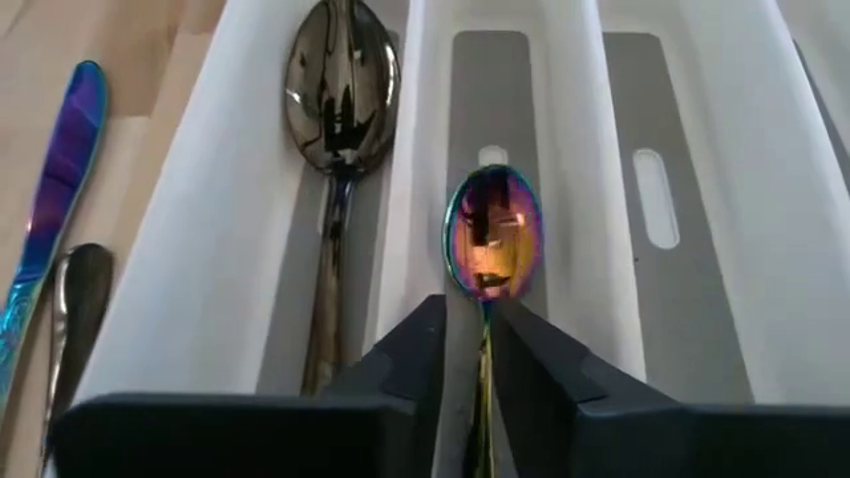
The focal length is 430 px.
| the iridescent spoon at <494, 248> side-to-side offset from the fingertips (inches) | 0.4 right |
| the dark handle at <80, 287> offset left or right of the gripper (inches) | 5.3 left |
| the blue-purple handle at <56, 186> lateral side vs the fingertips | left |
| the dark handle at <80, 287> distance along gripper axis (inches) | 1.6 |
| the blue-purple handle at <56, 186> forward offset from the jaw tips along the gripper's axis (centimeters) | 7.2 |
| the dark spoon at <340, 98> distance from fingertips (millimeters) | 90 |
